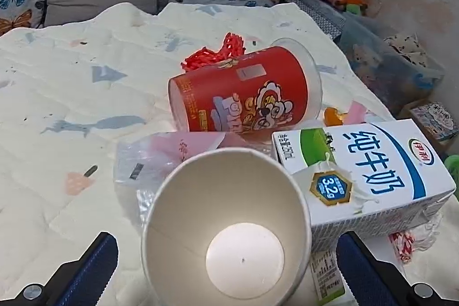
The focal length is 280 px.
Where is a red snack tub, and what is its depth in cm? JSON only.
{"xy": [270, 88], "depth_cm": 21.0}
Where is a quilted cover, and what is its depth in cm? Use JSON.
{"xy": [6, 205], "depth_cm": 17.0}
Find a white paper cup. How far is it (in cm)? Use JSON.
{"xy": [221, 189], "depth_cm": 12.5}
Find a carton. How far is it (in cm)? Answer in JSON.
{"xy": [377, 179], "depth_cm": 13.1}
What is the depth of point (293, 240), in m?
0.110
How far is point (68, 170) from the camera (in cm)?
20.4
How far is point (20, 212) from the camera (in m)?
0.170
